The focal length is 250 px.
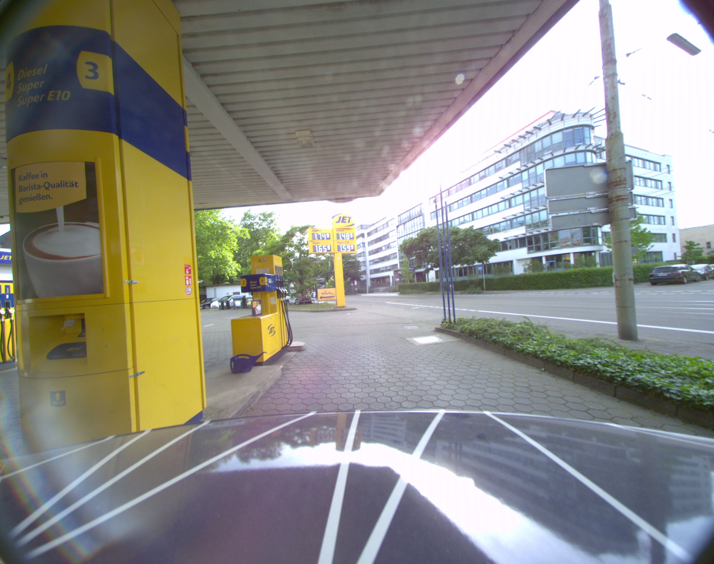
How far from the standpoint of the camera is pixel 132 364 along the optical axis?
1.99m

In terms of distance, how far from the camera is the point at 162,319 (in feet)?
7.63

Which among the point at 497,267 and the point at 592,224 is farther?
the point at 497,267

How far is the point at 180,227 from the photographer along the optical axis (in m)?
2.62

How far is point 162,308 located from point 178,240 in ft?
2.42

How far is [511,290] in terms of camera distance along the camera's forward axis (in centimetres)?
2895

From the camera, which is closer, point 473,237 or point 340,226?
point 340,226

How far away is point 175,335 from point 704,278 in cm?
3906

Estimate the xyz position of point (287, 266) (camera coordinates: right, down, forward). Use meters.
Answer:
(-6.81, -1.73, 24.07)

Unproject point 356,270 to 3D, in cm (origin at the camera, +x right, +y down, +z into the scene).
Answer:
(-54, -364, 6489)

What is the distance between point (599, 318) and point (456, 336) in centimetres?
713

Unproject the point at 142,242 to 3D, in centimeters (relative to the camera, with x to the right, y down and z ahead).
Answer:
(-187, -37, 218)

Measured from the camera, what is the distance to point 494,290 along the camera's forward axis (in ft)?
103

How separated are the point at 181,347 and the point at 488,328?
250 inches

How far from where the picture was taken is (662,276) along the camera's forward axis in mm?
20926

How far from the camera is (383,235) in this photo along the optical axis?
242ft

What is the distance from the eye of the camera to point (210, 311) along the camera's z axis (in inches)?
1078

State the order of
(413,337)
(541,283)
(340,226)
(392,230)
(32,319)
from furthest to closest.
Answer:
(392,230) → (541,283) → (340,226) → (413,337) → (32,319)

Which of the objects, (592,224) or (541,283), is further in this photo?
(541,283)

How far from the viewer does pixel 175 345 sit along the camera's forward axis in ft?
8.05

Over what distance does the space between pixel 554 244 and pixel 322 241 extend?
102ft

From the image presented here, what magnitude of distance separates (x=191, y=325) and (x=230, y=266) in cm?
3752

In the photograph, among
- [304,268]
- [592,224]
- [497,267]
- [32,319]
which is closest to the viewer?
[32,319]
